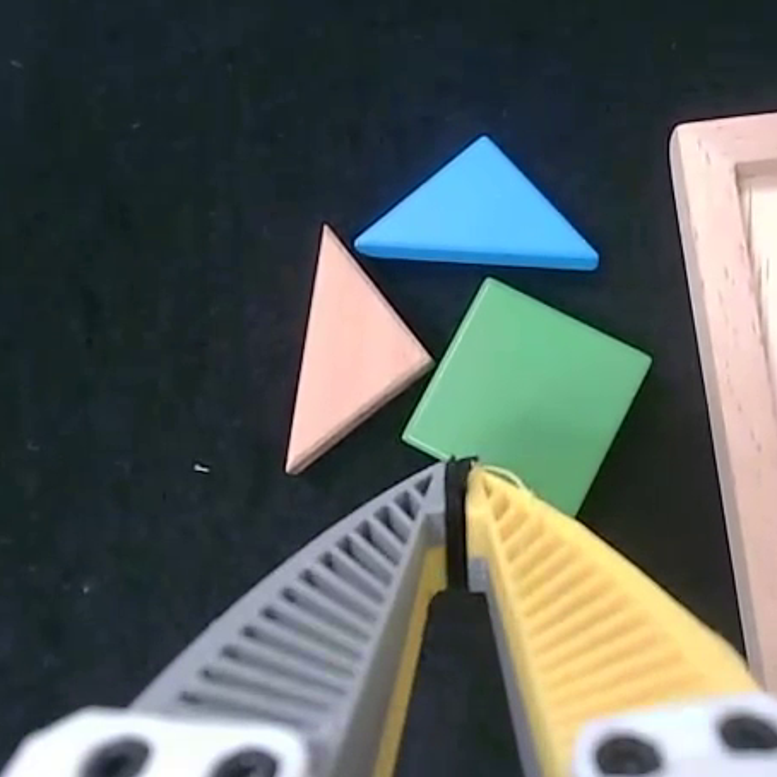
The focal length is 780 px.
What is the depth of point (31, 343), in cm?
15.8
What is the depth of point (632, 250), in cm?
15.6
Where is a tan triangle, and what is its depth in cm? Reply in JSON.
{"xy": [348, 351], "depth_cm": 14.7}
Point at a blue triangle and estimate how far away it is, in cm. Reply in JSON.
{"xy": [478, 214], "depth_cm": 15.1}
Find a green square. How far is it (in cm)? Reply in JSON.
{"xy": [533, 396], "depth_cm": 14.3}
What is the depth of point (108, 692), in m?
0.146
